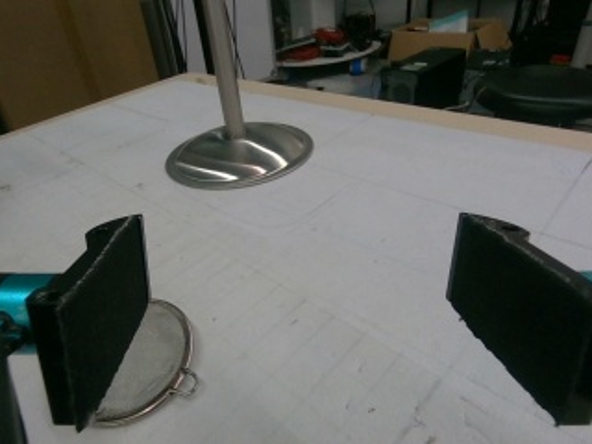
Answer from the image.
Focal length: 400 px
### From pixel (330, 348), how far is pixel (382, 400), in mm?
34

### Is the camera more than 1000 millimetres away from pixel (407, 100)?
Yep.

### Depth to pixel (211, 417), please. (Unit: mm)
172

